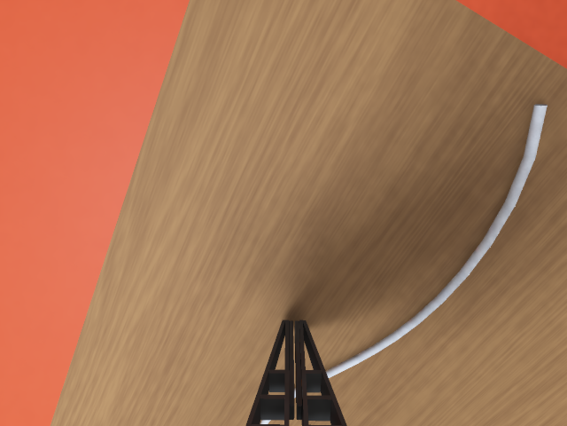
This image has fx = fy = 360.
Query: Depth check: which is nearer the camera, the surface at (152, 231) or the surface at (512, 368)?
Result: The surface at (152, 231).
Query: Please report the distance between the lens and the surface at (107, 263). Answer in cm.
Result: 15.1 cm.
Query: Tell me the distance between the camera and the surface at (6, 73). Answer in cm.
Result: 12.1 cm.
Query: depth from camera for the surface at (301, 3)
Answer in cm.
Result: 10.8 cm.
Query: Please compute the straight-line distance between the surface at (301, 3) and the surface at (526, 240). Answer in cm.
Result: 11.9 cm.
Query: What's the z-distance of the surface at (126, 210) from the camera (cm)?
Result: 14.0 cm.
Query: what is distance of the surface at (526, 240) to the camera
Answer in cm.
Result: 13.8 cm.
